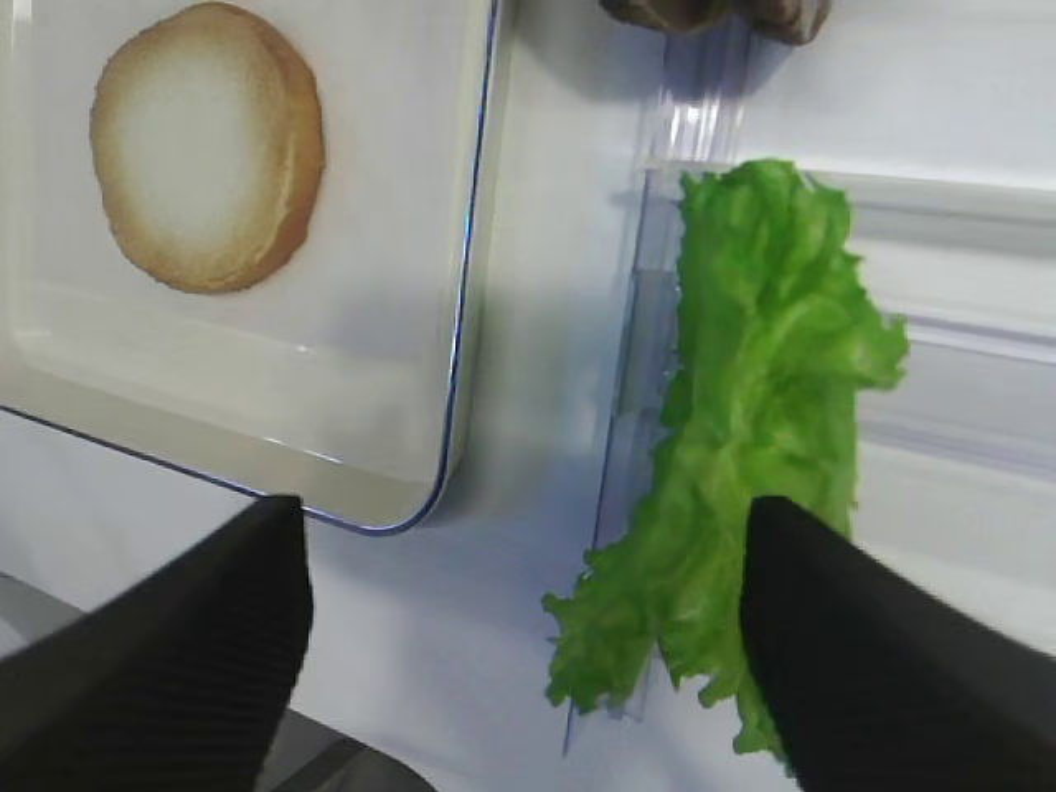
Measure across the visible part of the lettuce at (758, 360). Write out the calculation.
Actual span ≈ 10.6 cm
Opposite edges: (669, 673), (810, 180)
Span in the image = √((810 − 669)² + (673 − 180)²) = 513 px
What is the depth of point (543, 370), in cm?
25.0
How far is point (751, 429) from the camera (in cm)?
14.7
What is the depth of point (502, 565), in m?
0.27
